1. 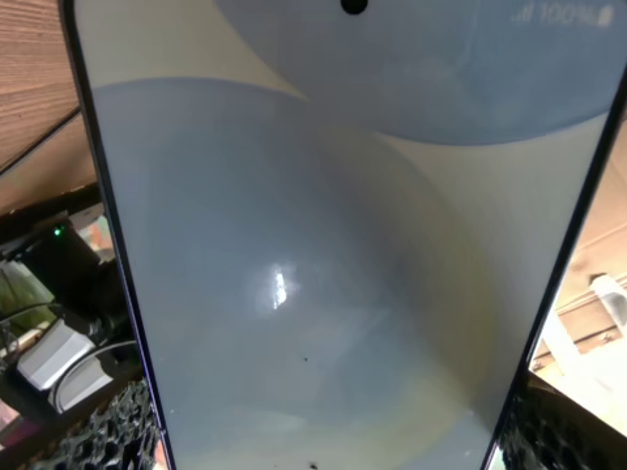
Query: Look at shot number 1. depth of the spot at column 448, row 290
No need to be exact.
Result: 7 centimeters
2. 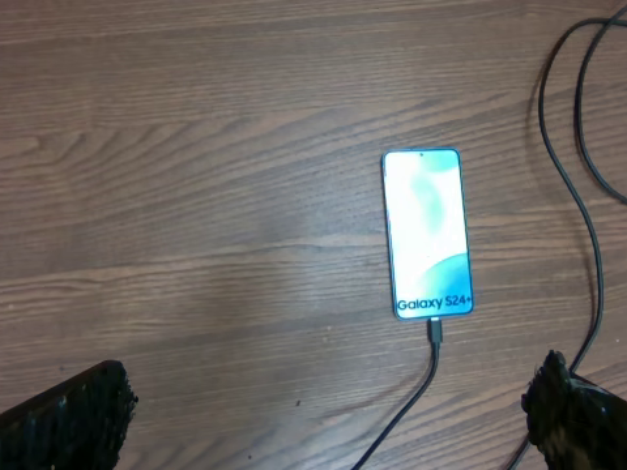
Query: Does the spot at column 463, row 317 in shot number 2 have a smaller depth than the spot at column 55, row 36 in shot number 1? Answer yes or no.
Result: No
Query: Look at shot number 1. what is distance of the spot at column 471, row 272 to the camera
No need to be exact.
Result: 7 centimeters
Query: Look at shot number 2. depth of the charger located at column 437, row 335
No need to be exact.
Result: 39 centimeters
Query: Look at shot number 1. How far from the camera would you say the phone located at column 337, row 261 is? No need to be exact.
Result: 7 centimeters
